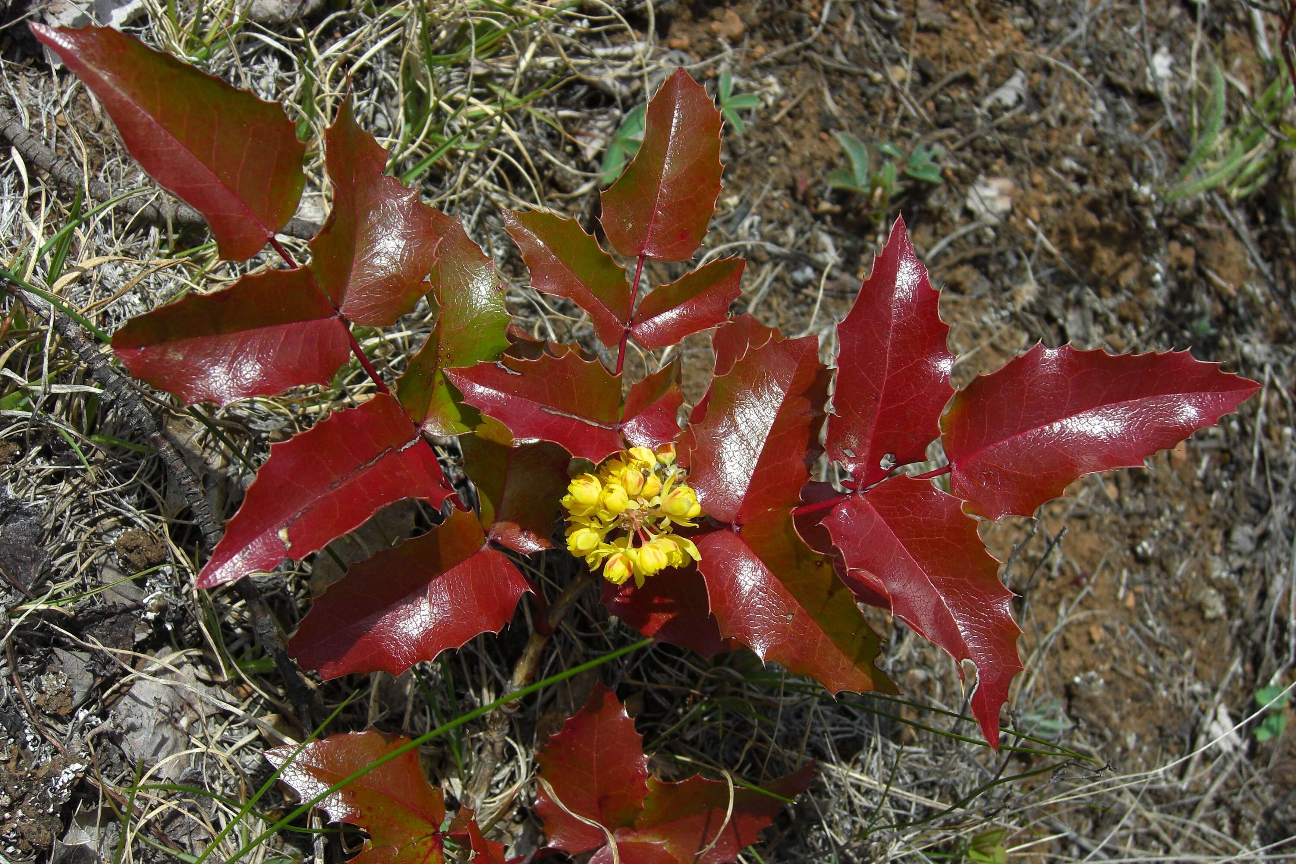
More than 5 centimetres wide: is that true of the yellow flower cluster? (yes/no)
No.
What does the green-tinged leaf near [193, 135] measure lengthwise? Round it. Spell it out.
Five centimetres.
how long the glossy red leaflet near [1076, 420] in real life
Round it. Spell it out.
Six centimetres.
Who's farther from the camera here, the glossy red leaflet near [1076, 420] or the plant stem near [521, 684]?
The plant stem.
5.5 centimetres wide hole, the glossy red leaflet near [1076, 420] pass or not
(yes/no)
Yes.
